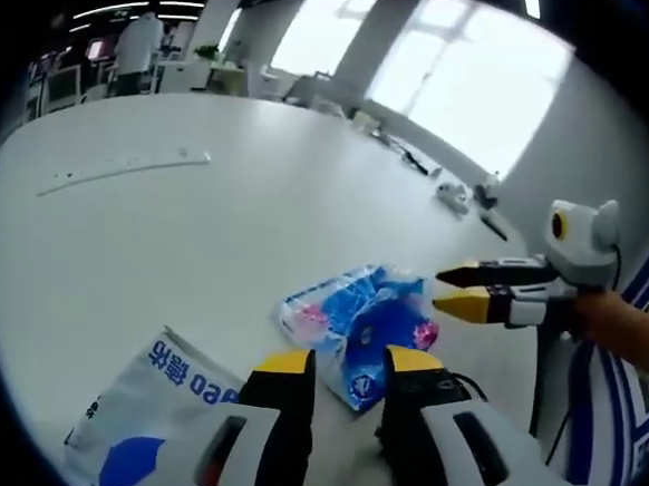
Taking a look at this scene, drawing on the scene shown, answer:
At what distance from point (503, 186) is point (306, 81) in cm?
217.8

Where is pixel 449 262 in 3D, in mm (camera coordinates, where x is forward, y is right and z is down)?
(368, 216, 33)

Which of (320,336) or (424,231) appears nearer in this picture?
(320,336)

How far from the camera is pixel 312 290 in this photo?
21.2 cm

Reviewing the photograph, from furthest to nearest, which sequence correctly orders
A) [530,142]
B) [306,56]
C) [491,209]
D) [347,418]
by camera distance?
[306,56] → [530,142] → [491,209] → [347,418]

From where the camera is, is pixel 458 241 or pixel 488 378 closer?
pixel 488 378

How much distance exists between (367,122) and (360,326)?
1.160 meters

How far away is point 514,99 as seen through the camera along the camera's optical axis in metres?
1.286

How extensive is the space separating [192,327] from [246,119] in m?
0.571

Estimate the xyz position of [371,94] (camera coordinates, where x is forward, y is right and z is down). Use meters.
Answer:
(2.252, 0.503, -1.685)

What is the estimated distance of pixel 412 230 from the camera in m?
0.400

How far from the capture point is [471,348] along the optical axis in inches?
8.90

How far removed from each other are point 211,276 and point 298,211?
0.154m

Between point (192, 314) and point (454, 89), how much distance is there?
2.513 metres

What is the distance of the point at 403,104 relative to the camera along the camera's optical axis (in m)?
2.059

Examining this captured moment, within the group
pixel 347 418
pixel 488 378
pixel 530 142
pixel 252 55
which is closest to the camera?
pixel 347 418

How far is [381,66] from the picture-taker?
205.9cm

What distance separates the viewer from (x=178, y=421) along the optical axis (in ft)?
0.275

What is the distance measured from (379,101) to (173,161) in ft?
8.362

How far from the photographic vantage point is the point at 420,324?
209 mm

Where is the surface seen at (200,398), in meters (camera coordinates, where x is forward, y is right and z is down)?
(0.096, -0.071, 0.084)

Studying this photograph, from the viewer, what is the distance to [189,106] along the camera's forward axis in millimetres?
501

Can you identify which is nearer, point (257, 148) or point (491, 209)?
point (257, 148)
